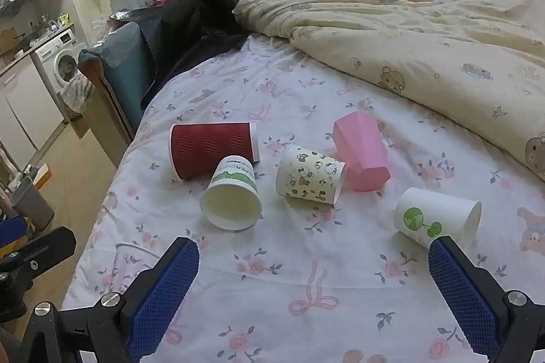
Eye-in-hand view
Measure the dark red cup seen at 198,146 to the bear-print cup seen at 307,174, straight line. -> 7 inches
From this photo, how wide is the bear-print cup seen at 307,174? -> 3 inches
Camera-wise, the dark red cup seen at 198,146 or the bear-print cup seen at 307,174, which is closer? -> the bear-print cup
